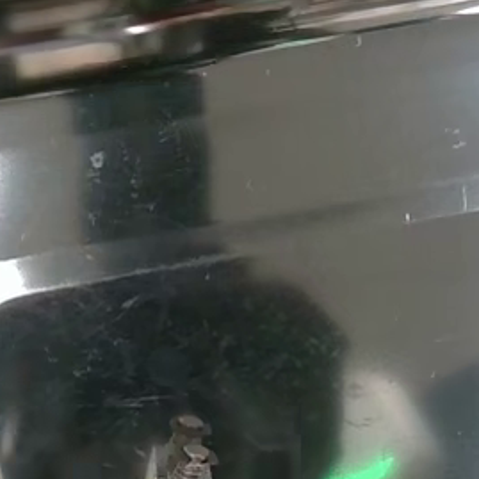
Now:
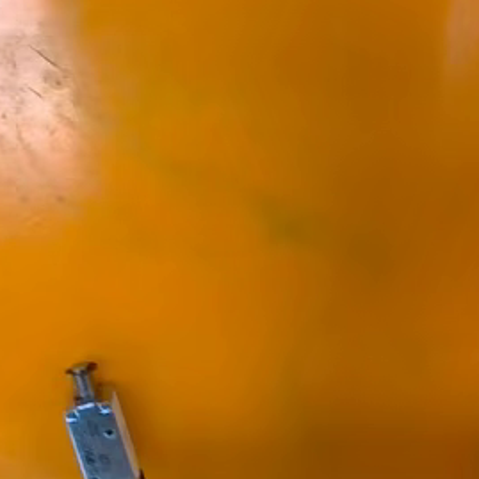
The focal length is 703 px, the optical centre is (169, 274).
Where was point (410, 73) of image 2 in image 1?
out of view
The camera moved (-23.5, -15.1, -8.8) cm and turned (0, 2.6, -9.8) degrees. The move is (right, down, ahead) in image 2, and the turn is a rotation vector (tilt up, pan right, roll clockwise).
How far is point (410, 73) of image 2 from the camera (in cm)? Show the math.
In image 1: out of view, so can't triangulate
Depth by eye ~ 14.4 cm
